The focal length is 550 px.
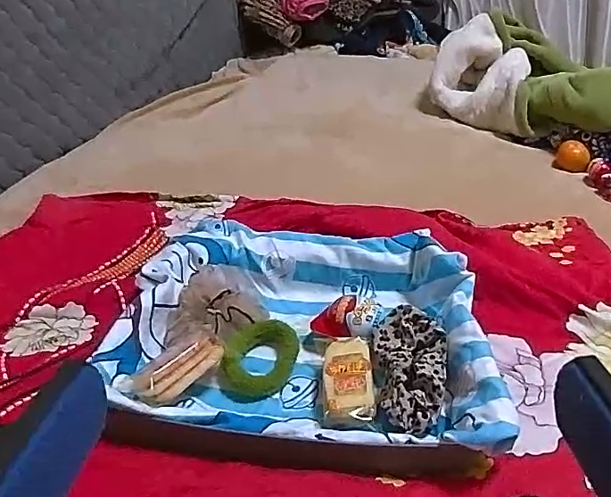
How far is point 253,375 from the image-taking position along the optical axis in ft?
1.573

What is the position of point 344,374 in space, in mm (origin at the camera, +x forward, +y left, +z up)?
(440, -31, -103)

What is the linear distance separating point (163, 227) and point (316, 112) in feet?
1.869

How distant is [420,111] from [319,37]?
2.777 ft

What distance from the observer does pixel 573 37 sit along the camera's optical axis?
229.2 cm

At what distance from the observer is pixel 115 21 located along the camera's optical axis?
3.879ft

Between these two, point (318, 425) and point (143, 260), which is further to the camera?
point (143, 260)

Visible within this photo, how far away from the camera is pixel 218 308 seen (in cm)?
50.9

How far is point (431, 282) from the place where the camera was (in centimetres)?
53.0

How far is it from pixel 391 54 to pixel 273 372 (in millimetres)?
1615

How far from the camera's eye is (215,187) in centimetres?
83.0

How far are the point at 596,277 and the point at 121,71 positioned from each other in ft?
3.649

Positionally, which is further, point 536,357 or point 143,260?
point 143,260

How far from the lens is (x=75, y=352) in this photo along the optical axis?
49.2 centimetres

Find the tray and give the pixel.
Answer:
(285, 451)

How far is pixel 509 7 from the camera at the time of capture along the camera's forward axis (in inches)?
91.00

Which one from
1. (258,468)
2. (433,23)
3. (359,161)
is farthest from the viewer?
(433,23)

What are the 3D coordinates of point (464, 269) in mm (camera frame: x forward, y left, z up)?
(518, -154, -21)
